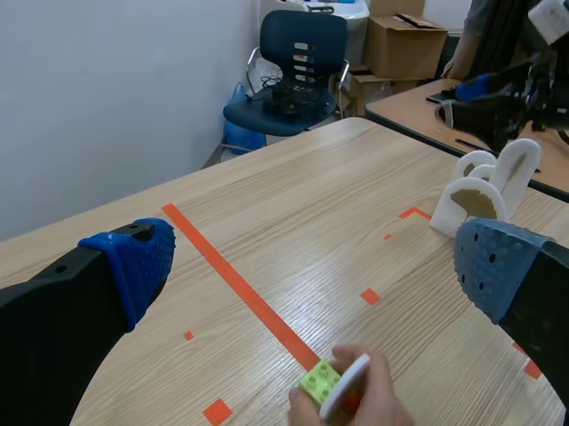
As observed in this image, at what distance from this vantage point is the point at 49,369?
68 millimetres

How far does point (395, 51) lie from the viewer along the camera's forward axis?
6.398ft

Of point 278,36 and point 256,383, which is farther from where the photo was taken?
point 278,36

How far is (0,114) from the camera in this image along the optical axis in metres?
0.921

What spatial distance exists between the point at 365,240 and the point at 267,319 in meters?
0.187

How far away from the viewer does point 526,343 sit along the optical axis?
8.5 cm

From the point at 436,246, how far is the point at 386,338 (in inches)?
6.94

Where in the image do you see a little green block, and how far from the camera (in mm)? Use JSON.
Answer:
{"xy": [318, 381], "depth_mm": 306}

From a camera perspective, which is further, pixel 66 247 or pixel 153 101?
pixel 153 101

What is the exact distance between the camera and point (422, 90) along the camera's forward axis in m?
0.980

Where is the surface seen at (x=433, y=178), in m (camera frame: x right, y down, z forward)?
(0.258, -0.073, 0.618)

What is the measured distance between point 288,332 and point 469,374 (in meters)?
0.186

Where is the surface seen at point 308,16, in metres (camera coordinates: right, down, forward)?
(0.092, -0.915, 1.554)

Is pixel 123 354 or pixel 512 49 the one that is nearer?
pixel 123 354

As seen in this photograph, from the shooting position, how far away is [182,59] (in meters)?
1.442

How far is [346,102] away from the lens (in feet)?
7.055

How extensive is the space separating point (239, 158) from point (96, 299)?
0.582 m

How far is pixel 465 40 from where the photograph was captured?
102.1 centimetres
